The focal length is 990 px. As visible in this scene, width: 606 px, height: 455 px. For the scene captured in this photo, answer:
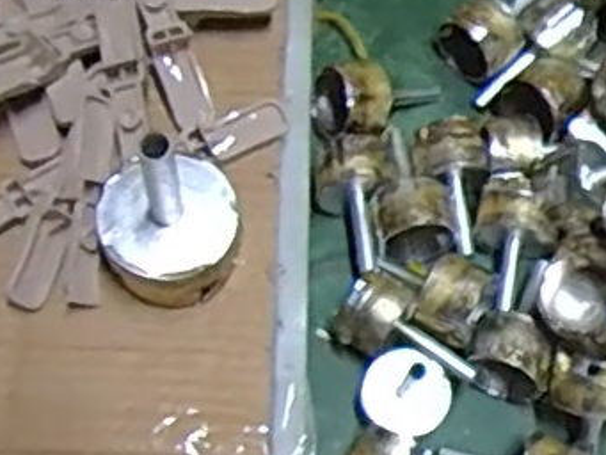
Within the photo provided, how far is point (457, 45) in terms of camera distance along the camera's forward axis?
0.86 metres

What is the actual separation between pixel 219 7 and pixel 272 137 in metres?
0.07

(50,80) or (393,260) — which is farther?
(393,260)

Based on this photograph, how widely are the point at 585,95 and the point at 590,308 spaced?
7.02 inches

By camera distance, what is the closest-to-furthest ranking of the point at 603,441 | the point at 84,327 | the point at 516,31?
the point at 84,327 → the point at 603,441 → the point at 516,31

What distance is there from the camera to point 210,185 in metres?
0.44

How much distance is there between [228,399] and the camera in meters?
0.46

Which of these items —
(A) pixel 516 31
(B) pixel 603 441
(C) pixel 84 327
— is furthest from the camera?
(A) pixel 516 31

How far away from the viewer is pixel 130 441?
439 millimetres

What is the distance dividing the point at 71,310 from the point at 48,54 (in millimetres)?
124

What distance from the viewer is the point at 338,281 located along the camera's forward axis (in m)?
0.80

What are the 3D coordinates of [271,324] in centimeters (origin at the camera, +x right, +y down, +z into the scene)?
(-1.5, 4.6, 46.6)

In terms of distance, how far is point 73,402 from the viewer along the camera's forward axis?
446 millimetres

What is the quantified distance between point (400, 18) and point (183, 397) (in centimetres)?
51.5

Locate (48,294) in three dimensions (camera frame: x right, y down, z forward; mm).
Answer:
(-119, 31, 460)

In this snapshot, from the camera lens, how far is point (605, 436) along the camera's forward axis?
2.417 ft

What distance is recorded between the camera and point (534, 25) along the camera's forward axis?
83.1 centimetres

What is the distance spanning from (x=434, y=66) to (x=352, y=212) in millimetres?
175

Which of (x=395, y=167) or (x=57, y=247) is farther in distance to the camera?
(x=395, y=167)

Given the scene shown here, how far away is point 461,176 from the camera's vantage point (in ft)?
2.59

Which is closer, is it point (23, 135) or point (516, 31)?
point (23, 135)

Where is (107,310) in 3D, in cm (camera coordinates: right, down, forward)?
(-9.2, 3.9, 46.4)

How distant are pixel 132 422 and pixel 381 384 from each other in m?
0.31
